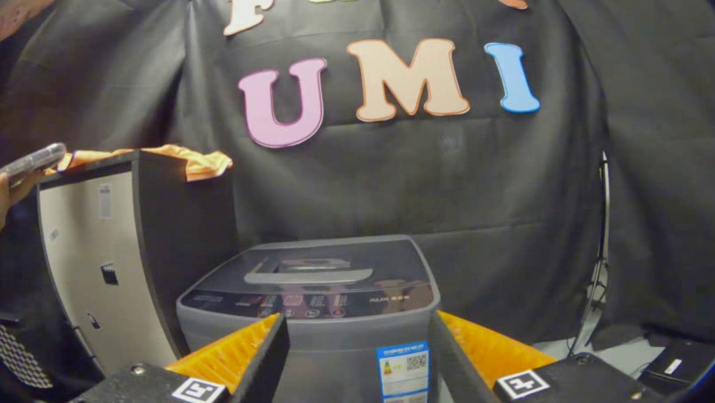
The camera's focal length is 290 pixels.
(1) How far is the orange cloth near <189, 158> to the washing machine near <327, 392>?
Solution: 0.530 m
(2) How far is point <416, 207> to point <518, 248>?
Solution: 0.414 m
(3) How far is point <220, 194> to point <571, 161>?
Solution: 1.179 m
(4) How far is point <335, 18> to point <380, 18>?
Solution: 0.155 m
